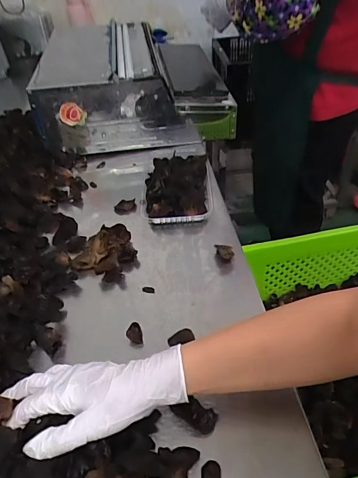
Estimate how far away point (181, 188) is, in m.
0.691
